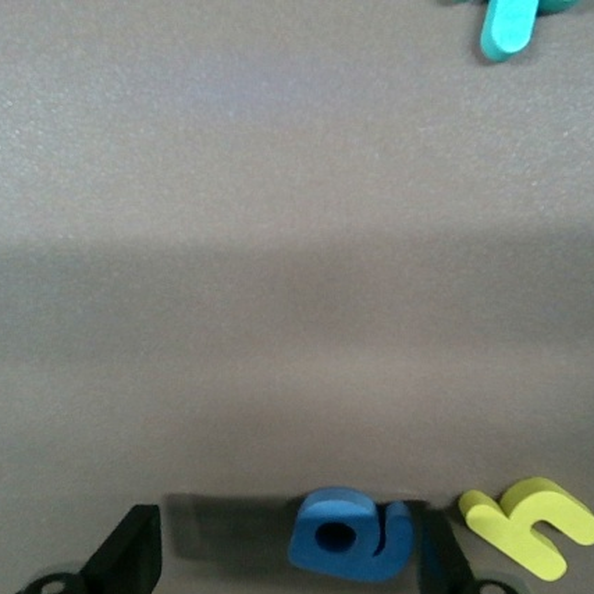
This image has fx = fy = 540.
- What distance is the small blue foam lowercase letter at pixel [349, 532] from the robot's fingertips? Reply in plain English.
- Straight-line range from the fingertips to the small blue foam lowercase letter at pixel [349, 532]: 24 millimetres.
